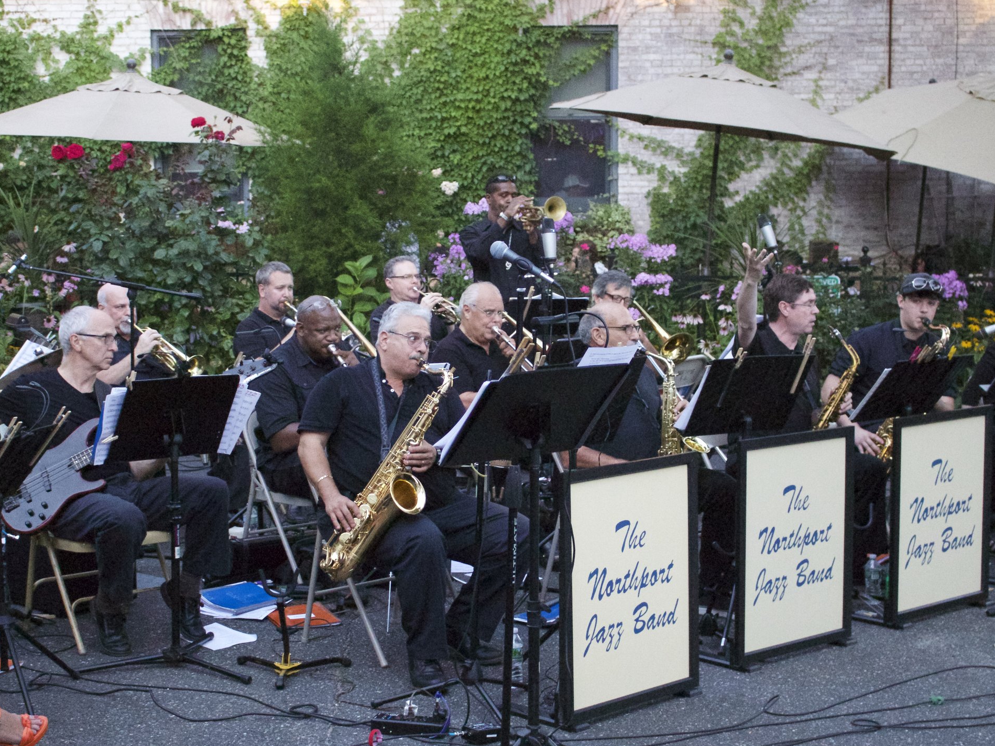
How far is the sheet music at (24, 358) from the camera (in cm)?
578.1
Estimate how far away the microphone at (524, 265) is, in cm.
444.9
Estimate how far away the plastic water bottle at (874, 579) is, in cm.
620.3
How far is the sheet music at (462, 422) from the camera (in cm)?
375.4
